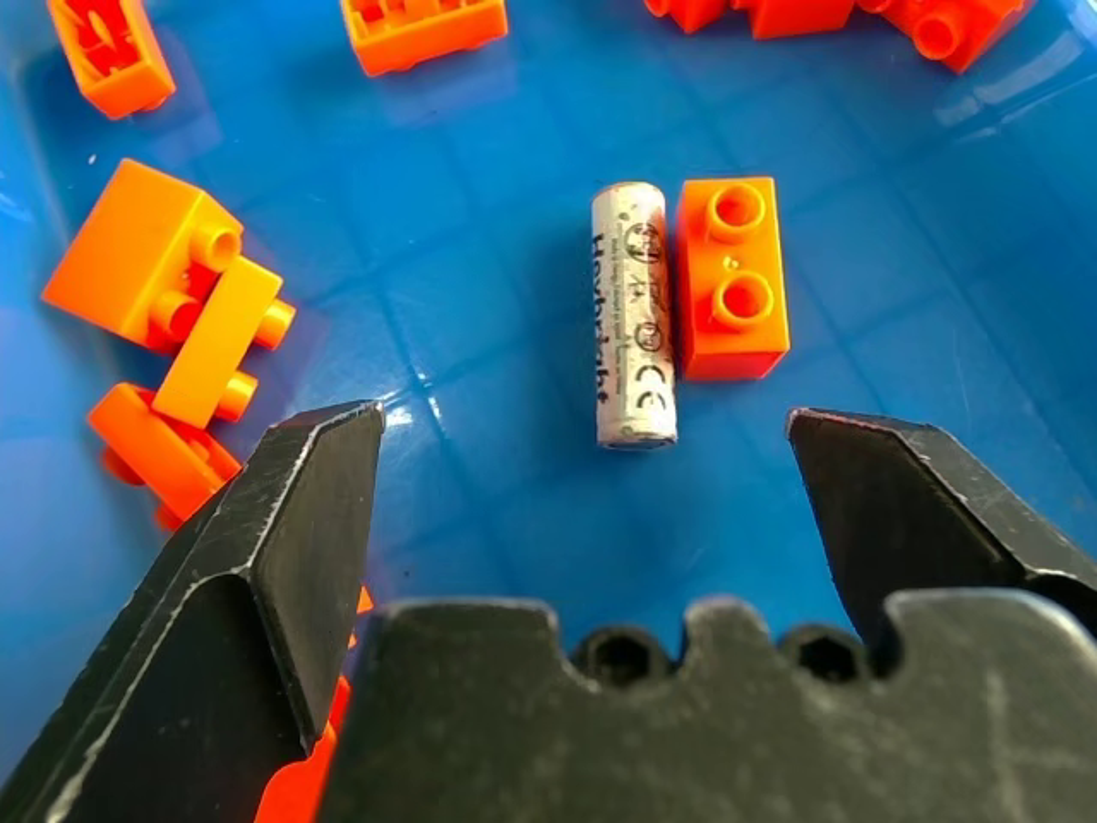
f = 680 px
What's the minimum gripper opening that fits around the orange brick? Side to side, the width of the orange brick is about 18 mm.
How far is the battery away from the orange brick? The actual distance between the battery and the orange brick is close to 19 mm.
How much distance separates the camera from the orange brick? Relative to the camera, the orange brick sits at a depth of 117 mm.
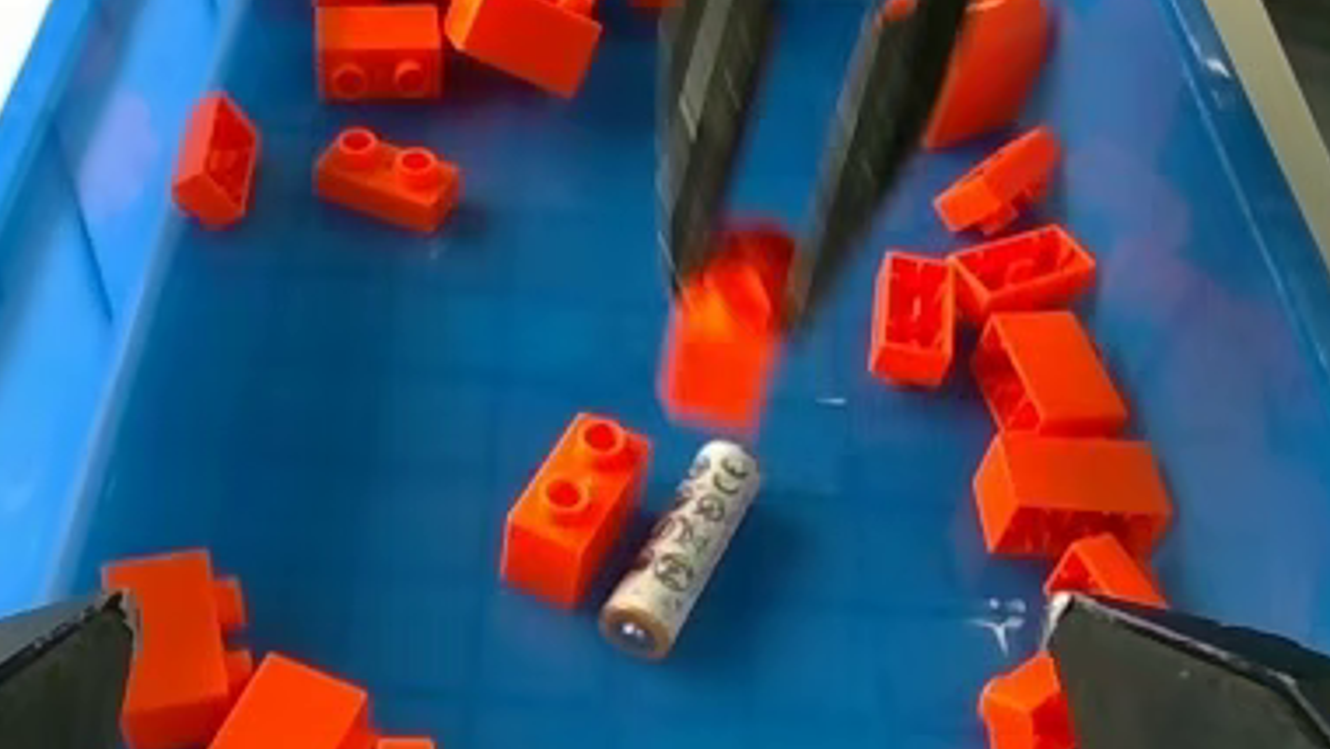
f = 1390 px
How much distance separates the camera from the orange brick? Relative to the camera, the orange brick sits at a depth of 241 mm.
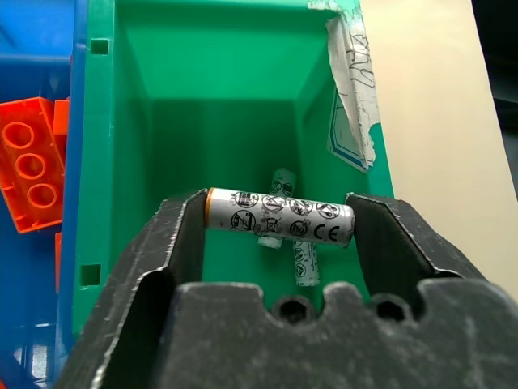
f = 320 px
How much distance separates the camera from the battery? Relative to the camera, the battery sits at a depth of 104 mm.
